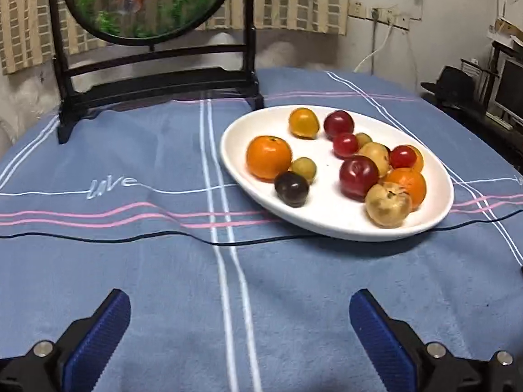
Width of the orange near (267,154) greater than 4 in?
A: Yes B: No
B
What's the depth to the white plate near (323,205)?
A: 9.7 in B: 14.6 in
A
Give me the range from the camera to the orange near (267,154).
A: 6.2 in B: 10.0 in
B
